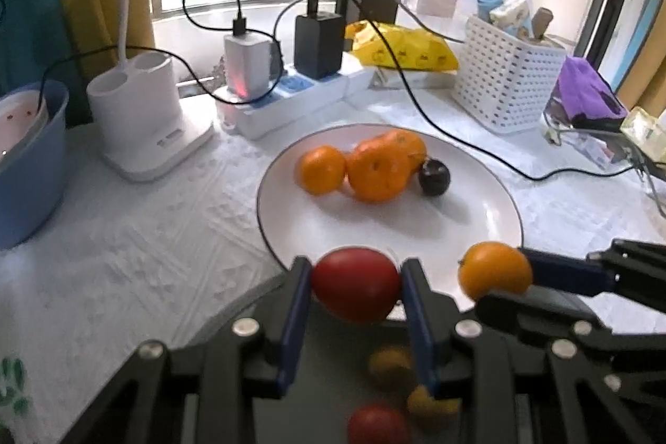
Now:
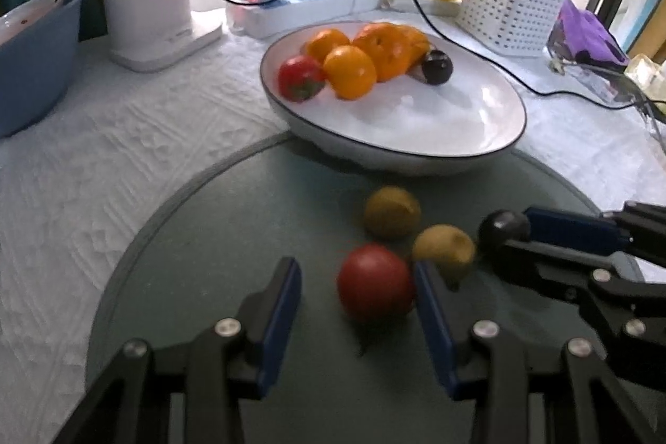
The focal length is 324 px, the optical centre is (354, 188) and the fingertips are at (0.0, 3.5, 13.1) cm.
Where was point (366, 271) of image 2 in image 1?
[371, 422]
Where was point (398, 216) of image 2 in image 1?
[397, 372]
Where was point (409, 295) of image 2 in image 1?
out of view
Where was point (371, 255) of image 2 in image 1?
[375, 411]
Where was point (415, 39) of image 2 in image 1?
[411, 147]
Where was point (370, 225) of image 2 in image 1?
[373, 377]
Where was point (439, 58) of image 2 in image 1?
[437, 172]
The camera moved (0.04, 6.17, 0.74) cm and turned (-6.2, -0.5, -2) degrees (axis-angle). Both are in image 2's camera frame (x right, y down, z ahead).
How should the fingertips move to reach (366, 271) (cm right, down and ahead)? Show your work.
Same point in image 1: (371, 422)
Lens distortion: too large to triangulate
Estimated depth ~ 11.1 cm
Right of the camera = (x - centre x) * depth / focal length = (366 - 354) * 11.1 / 324 = 0.4 cm
Down from the camera = (y - centre y) * depth / focal length = (271 - 188) * 11.1 / 324 = 2.8 cm
From the fingertips = (right, down, depth) - fingertips = (0.4, 2.8, 11.1) - (0.0, 3.5, 13.1) = (0.4, -0.7, -2.0) cm
Between the fingers? maybe
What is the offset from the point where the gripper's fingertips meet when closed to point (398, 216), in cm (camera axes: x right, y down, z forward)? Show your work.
Same point in image 1: (397, 372)
Lens distortion: too large to triangulate
Estimated depth ~ 13.6 cm
Right of the camera = (x - centre x) * depth / focal length = (398 - 354) * 13.6 / 324 = 1.8 cm
Down from the camera = (y - centre y) * depth / focal length = (216 - 188) * 13.6 / 324 = 1.2 cm
From the fingertips = (right, down, depth) - fingertips = (1.8, 1.2, 13.6) - (0.0, 3.5, 13.1) = (1.8, -2.3, 0.5) cm
Between the fingers? no
